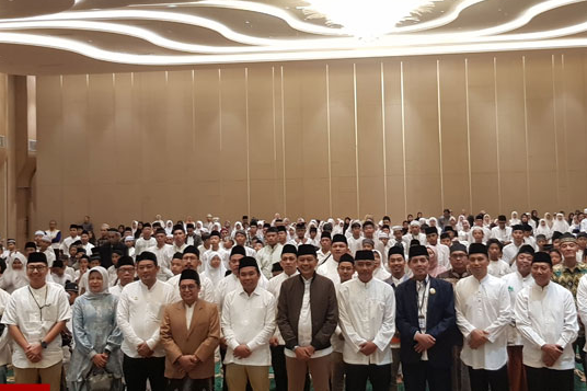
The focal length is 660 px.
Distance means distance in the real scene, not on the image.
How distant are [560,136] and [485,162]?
2.31 meters

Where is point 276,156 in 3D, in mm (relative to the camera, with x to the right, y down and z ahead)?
(-517, -1210, 20370)

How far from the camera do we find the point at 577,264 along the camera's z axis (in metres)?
6.13

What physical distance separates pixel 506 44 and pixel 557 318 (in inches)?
502

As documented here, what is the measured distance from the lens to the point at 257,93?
20469mm

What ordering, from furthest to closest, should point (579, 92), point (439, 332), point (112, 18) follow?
point (579, 92) > point (112, 18) > point (439, 332)

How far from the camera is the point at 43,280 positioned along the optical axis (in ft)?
17.5

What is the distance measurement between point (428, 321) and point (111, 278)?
4565mm

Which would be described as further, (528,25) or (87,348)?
(528,25)

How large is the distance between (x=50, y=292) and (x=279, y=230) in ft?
17.3

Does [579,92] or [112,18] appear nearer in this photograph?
[112,18]

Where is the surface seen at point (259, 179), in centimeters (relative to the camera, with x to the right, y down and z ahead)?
(-106, -50, 2041)

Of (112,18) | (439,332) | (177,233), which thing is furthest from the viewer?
(112,18)

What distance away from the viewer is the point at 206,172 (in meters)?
20.6

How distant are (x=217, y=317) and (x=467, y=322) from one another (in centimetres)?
194

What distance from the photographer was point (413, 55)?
16.6 meters

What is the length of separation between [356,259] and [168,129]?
16.3 m

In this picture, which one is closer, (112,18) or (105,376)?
(105,376)

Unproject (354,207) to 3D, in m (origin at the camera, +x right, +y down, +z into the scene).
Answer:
(1.85, 0.37, 20.10)

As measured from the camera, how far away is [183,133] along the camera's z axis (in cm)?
2069

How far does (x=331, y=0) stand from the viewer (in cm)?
1185

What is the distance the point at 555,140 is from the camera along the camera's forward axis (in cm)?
1950

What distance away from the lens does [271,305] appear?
5231 millimetres
